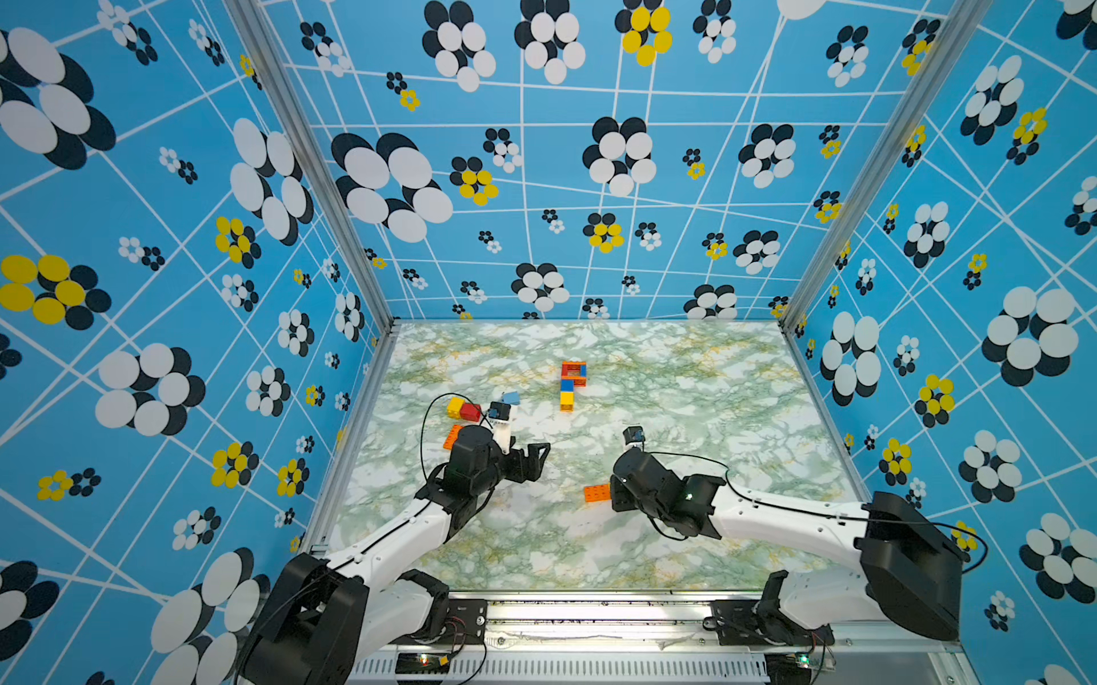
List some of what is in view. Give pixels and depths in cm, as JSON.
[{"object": "orange lego plate", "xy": [575, 371], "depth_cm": 110.4}]
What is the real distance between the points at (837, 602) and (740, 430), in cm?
49.1
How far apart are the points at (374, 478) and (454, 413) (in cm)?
22.1
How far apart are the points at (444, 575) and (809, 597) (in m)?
0.617
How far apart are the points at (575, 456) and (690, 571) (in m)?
0.323
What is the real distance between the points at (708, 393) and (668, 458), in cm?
22.0
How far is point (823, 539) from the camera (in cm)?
46.9
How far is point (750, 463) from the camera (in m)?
0.946
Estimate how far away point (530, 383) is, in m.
1.088
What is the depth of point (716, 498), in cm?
58.3
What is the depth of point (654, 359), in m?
1.141
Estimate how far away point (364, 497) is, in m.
0.904
